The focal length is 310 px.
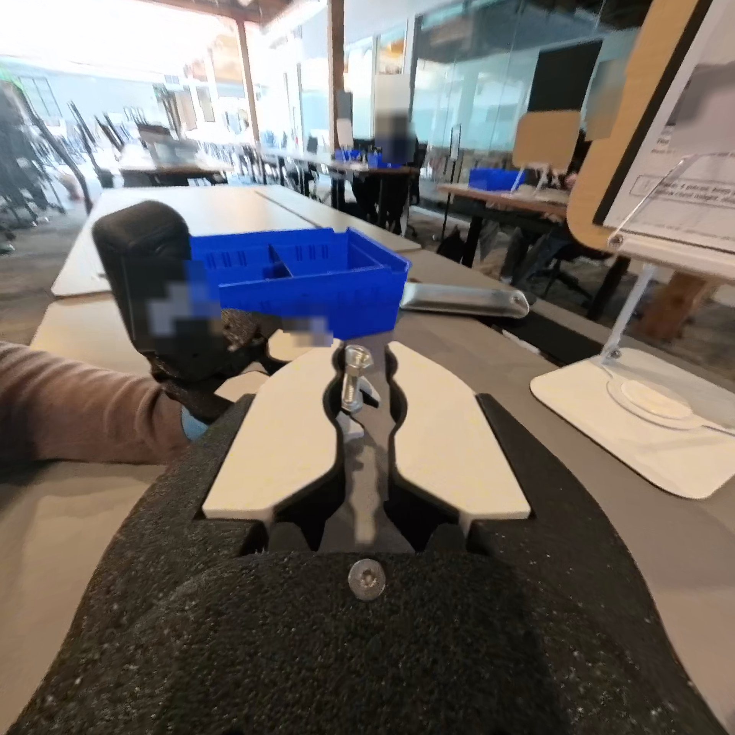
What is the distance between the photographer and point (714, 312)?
2444mm

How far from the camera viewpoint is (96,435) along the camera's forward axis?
24.6cm

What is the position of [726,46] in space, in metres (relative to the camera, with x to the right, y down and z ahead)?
(0.276, -0.247, 0.237)

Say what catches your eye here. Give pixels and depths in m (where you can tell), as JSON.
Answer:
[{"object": "bolt", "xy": [352, 381]}, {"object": "blue divided bin", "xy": [318, 294]}, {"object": "white sign stand", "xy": [636, 417], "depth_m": 0.326}, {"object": "metal scoop", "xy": [461, 302], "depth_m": 0.516}]

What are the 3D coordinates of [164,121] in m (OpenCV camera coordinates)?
(-2.958, -3.583, 4.500)

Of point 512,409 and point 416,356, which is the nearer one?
point 416,356

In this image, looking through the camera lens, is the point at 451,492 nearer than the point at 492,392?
Yes

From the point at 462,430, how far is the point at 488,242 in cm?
284.1

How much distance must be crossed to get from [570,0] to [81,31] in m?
6.025

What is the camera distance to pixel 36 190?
369.6cm

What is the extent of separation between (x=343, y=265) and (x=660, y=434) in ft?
1.632

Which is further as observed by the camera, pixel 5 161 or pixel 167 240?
pixel 5 161

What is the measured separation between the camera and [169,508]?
0.063m

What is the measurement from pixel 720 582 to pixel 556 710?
291 mm

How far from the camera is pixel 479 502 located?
0.064 meters

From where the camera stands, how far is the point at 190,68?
4.889 m

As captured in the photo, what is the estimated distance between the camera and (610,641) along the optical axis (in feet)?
0.139

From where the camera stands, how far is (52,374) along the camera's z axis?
0.828 feet
